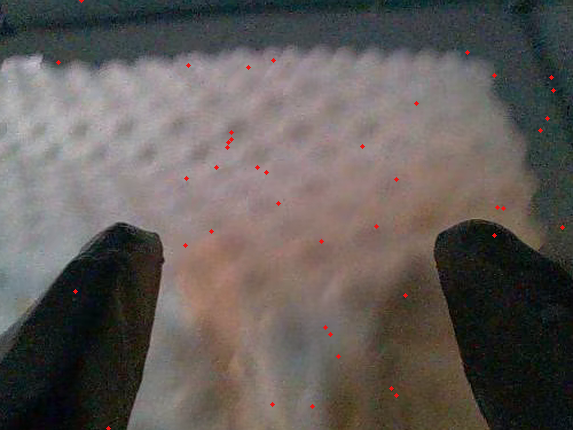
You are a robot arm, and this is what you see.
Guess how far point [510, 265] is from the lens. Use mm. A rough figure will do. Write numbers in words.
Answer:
seventy-nine millimetres
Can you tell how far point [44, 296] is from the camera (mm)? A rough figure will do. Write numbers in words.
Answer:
sixty-eight millimetres
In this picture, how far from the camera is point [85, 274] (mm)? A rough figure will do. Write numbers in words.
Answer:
seventy-one millimetres
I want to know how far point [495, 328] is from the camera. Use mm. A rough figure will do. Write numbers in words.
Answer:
seventy-eight millimetres
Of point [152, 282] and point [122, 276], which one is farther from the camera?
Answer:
point [152, 282]
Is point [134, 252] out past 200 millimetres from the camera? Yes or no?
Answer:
no
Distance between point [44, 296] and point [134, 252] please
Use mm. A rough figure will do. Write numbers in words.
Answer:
eighteen millimetres
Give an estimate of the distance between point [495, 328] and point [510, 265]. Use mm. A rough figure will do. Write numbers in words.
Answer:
eleven millimetres
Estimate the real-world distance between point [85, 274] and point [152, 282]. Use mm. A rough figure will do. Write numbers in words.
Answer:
twenty-five millimetres
